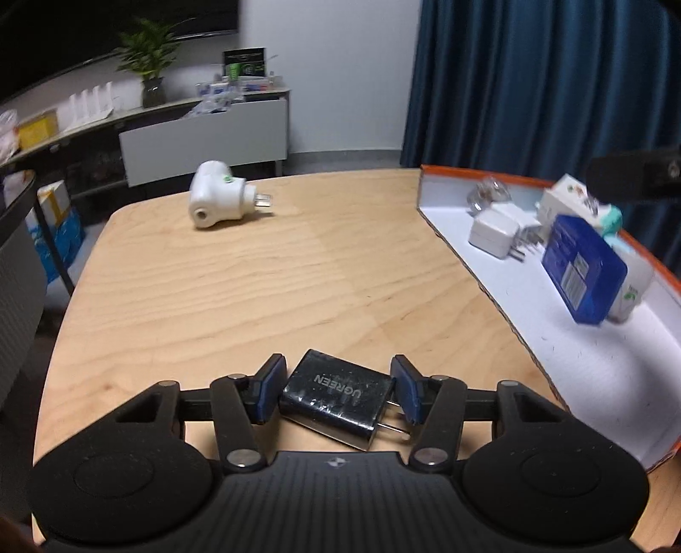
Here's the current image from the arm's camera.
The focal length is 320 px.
> How much distance separates the camera from the spot at x=537, y=386? Answer in cm.
Close to 16.0 cm.
> Out of the spot at x=249, y=80 and the spot at x=393, y=95, which one is the farther away?
The spot at x=393, y=95, by depth.
> Can you tell how far the spot at x=387, y=260 is from the camera? Answer in cm.
Roughly 25.4 cm from the viewpoint.
> closest to cam between the spot at x=356, y=275 and the spot at x=122, y=93?
Looks like the spot at x=356, y=275.
